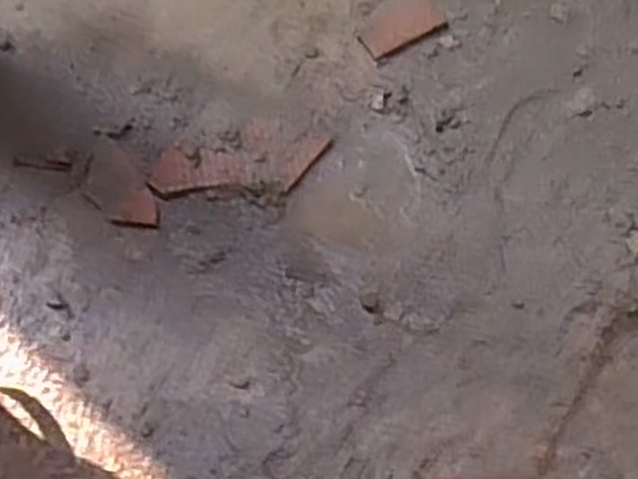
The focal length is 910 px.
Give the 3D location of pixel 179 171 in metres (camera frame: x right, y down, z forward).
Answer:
(-0.100, -0.049, 0.666)

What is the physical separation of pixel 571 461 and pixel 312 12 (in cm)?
40.2

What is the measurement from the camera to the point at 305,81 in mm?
709

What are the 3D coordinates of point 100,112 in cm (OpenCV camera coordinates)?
(-16.3, -9.5, 69.3)

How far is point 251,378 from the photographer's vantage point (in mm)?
607

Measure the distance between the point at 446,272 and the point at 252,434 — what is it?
0.570 ft

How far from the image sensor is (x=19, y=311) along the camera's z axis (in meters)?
0.628

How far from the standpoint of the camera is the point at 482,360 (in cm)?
60.6

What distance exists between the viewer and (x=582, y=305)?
0.623 metres

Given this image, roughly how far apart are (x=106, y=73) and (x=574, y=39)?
371 mm

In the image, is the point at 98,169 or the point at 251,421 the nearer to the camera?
the point at 251,421

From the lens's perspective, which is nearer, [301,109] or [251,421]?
[251,421]

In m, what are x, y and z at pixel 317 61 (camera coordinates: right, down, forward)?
(-0.001, -0.140, 0.717)

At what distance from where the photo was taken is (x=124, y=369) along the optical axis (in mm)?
610

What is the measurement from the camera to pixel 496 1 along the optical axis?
0.739 m

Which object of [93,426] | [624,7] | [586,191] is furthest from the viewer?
[624,7]

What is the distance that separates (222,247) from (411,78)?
20.1cm

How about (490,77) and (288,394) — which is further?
(490,77)

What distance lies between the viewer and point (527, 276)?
63.2cm

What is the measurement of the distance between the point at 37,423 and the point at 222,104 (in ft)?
0.865

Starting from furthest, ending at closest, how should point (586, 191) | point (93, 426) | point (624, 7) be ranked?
point (624, 7) → point (586, 191) → point (93, 426)

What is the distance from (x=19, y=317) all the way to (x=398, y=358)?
0.255 m

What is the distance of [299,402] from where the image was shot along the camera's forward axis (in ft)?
1.962
